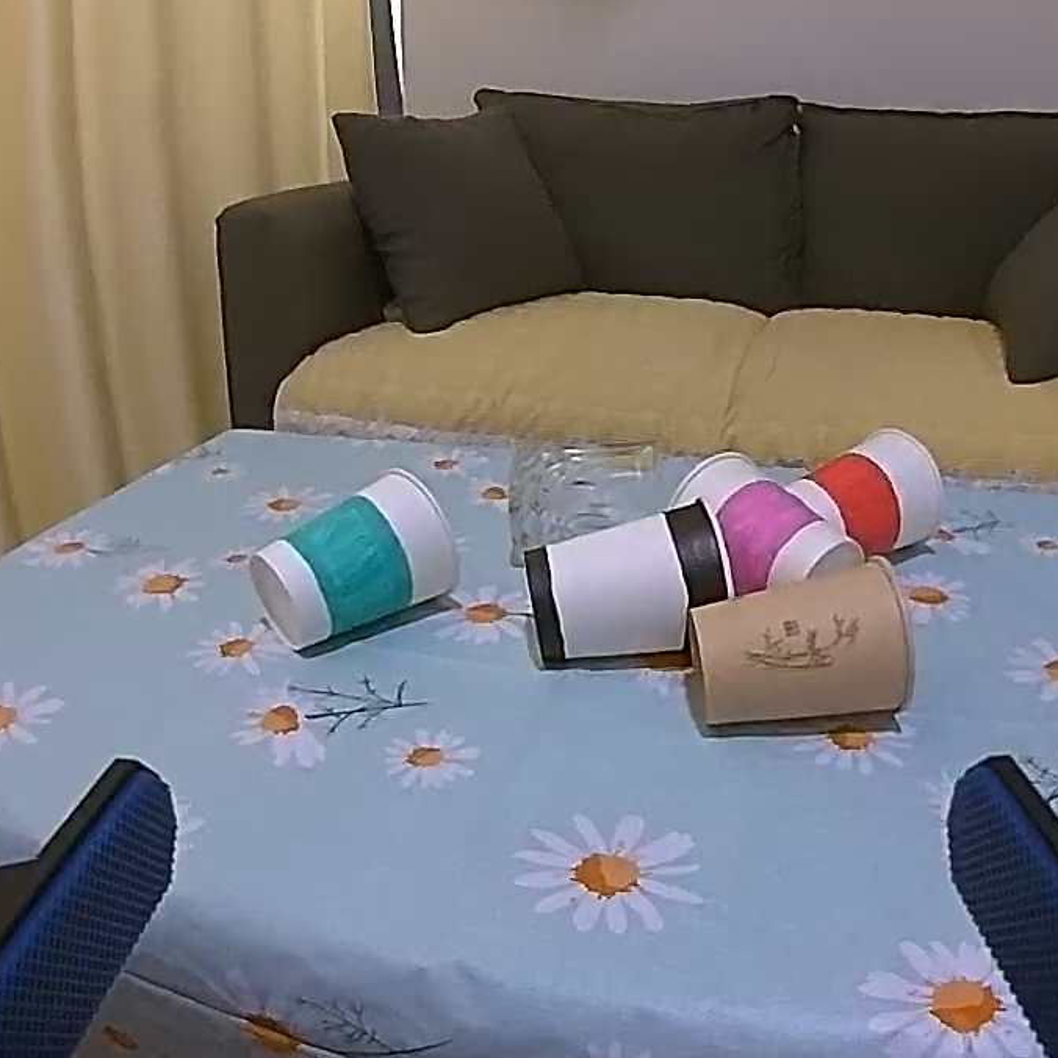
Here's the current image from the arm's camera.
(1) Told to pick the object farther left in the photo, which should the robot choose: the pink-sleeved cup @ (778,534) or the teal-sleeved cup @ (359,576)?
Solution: the teal-sleeved cup
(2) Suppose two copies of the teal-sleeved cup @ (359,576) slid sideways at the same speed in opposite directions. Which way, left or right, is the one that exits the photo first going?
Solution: left
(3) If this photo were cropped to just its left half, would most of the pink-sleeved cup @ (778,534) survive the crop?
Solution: no
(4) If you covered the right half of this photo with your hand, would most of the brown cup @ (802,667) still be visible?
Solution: no
